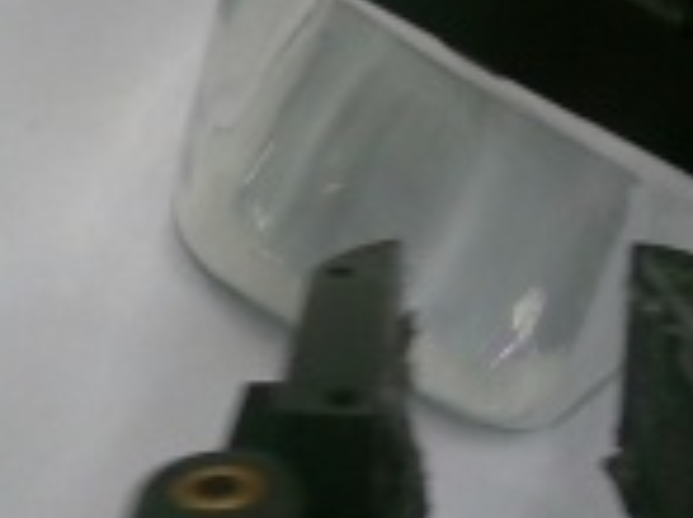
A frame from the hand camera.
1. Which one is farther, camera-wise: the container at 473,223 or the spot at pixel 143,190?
spot at pixel 143,190
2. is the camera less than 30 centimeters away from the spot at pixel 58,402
Yep.
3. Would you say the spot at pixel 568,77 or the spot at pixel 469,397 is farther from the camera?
spot at pixel 469,397
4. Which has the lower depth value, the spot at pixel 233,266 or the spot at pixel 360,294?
spot at pixel 360,294
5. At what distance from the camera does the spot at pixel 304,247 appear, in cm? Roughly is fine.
13
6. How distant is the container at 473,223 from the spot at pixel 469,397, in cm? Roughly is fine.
4
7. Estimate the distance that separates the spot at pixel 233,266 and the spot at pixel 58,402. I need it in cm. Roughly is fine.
3
